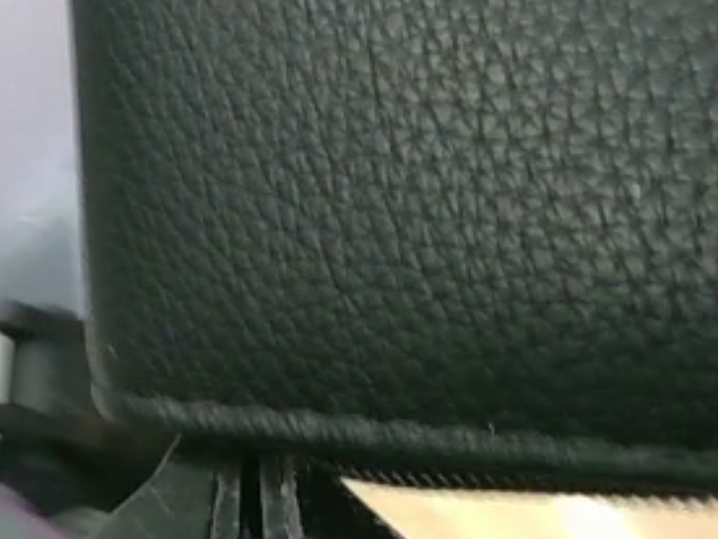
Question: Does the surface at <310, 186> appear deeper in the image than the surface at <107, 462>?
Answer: No.

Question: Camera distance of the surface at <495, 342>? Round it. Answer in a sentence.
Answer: Its depth is about 9 cm.

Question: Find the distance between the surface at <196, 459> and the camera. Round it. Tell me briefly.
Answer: 11 cm or so.

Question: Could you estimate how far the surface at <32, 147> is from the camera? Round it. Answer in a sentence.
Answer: I'd say 75 cm.

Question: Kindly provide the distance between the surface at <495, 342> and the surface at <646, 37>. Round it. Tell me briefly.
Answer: Around 3 cm.

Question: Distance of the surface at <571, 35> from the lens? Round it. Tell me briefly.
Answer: Around 9 cm.

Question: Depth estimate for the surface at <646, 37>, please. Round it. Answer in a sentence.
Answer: It's roughly 8 cm from the lens.

